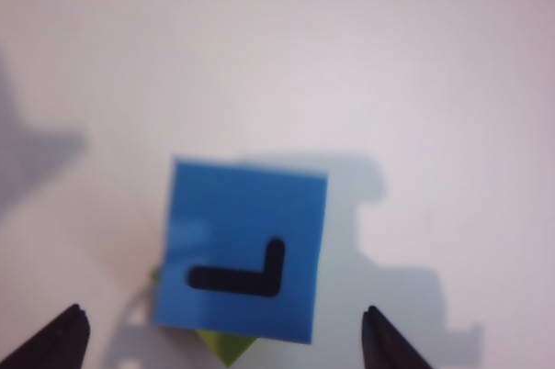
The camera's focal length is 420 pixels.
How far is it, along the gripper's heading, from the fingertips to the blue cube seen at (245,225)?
The axial distance from the jaws to the blue cube seen at (245,225) is 3.3 cm.
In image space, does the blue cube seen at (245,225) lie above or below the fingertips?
In the 2D image, the blue cube seen at (245,225) is above the fingertips.
